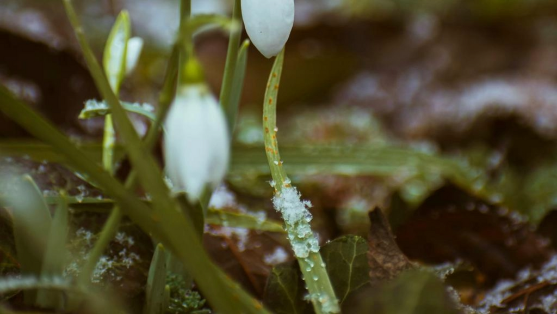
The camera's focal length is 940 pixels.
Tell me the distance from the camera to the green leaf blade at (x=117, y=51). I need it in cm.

In this image, the depth of the green leaf blade at (x=117, y=51) is roughly 23.3 centimeters.

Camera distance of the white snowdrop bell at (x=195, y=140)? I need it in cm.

As far as I can tell, the white snowdrop bell at (x=195, y=140) is 16.0 centimeters from the camera.

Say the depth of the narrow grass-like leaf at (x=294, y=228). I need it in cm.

From the lens, the narrow grass-like leaf at (x=294, y=228) is about 20.0 centimeters away.

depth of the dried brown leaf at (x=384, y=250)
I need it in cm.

The picture puts the dried brown leaf at (x=384, y=250) at a depth of 20.5 centimeters.

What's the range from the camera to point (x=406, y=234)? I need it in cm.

The depth at point (x=406, y=234) is 25.9 centimeters.

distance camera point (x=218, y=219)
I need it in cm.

Seen from the camera, point (x=218, y=219) lies at a depth of 24.9 centimeters.

